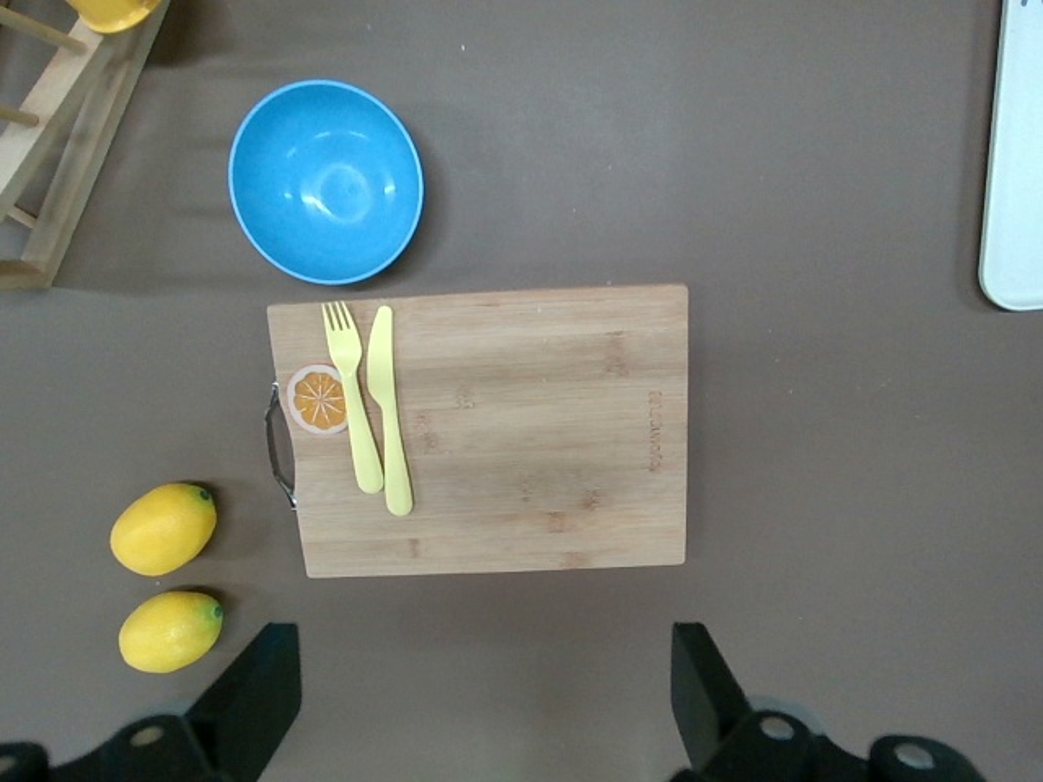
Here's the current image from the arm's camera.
Prompt: Teleop here, how wide is the orange at pixel (313, 391) so I can set the jaws? Roughly is fine. Reply in plain English.
Response: The orange at pixel (313, 391) measures 0.04 meters across.

Prompt: The yellow knife at pixel (382, 334) — depth? Roughly is fine. Reply in plain English.
Response: Along the camera's viewing axis, the yellow knife at pixel (382, 334) is 0.50 meters out.

Prompt: Estimate how far the yellow knife at pixel (382, 334) lies from the wooden cutting board at pixel (545, 398) in the physical scene. Roughly is fine. Reply in plain English.
Response: Between the wooden cutting board at pixel (545, 398) and the yellow knife at pixel (382, 334), the distance is 0.14 meters.

